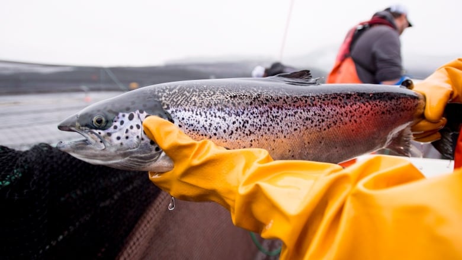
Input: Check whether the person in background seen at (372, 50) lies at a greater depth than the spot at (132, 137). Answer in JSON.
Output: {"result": true}
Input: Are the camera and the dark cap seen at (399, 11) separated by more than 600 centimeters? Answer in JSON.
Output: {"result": false}
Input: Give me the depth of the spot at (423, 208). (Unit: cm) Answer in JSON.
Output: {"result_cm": 54.2}
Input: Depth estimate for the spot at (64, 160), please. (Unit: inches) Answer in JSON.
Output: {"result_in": 43.4}
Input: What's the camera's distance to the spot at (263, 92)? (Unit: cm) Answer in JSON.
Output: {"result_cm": 121.6}
